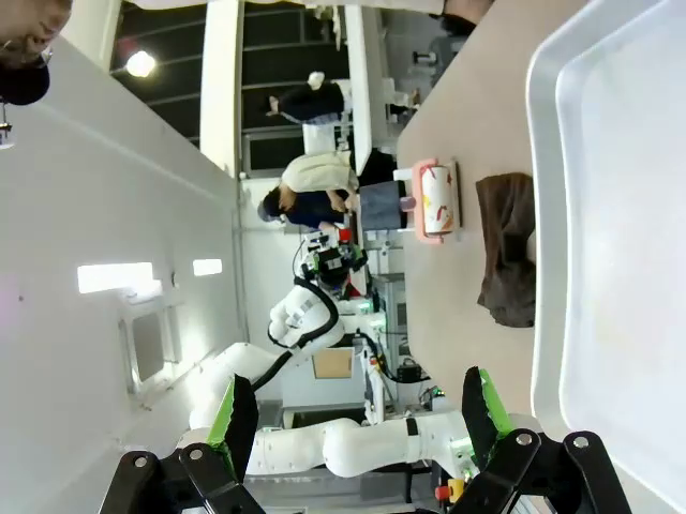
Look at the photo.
> quick q: the spot at pixel (234, 228) under 32 ft from the cam? Yes or no?
Yes
> Along the viewing direction, how far away is the spot at pixel (240, 211)?
Approx. 19.2 ft
> How do the spot at pixel (155, 280) and the spot at pixel (575, 287) compare, which is closer to the camera?
The spot at pixel (575, 287)
> What distance separates the spot at pixel (234, 228) from the spot at pixel (240, 211)?
Approx. 1.1 ft
> How far apart are the spot at pixel (399, 319) and the spot at pixel (155, 280) in real space, point to point?
Approx. 6.8 ft
